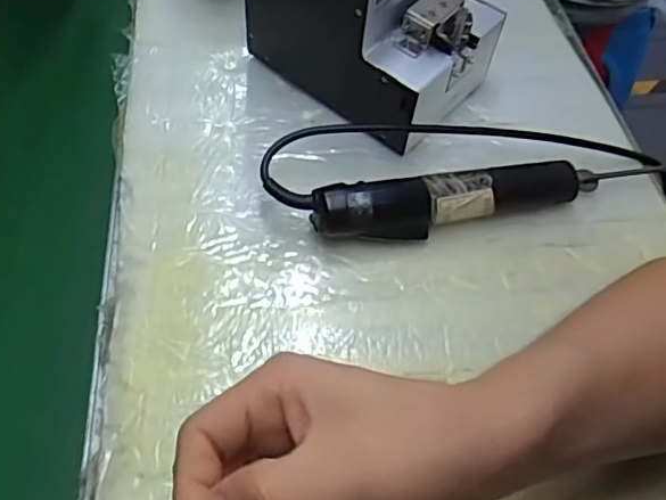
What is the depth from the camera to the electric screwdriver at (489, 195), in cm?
47.2
